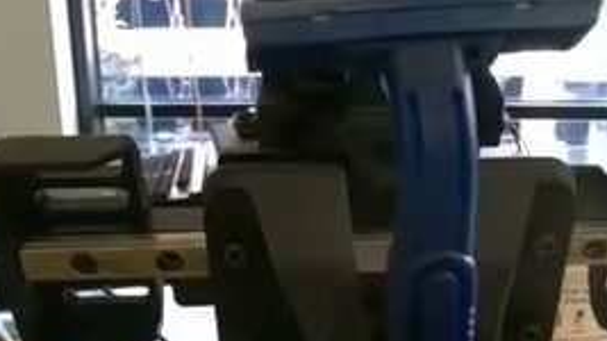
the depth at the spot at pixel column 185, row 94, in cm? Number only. 343.0
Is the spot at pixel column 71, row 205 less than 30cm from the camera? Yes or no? yes
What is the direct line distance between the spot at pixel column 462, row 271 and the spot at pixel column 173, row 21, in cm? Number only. 341.1
